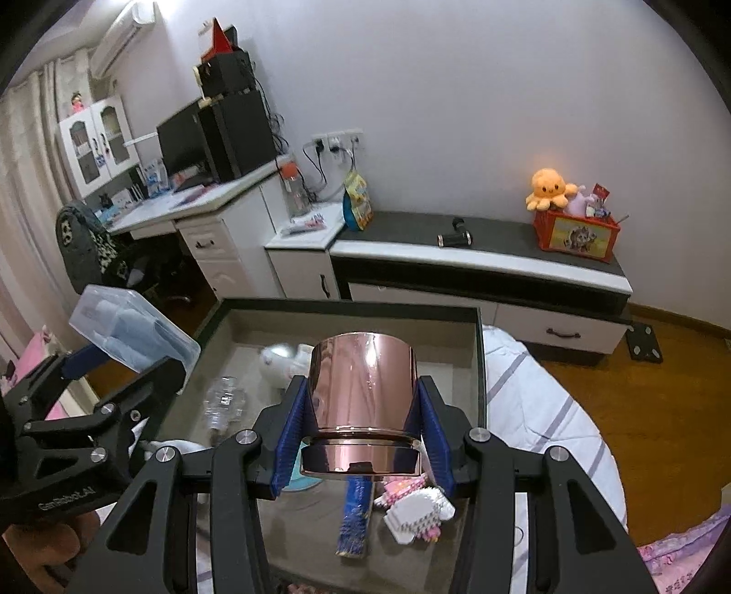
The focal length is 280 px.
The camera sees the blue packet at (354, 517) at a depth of 15.8 centimeters.
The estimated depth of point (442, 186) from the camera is 106.8 centimeters.
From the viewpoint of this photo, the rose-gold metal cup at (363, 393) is 9.3 centimeters away.
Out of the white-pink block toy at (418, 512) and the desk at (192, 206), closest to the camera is the white-pink block toy.
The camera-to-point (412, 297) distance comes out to 103.6 centimeters.
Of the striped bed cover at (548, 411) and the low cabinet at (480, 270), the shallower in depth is the striped bed cover.
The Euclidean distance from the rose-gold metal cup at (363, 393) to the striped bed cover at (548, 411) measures 20.5 centimeters.
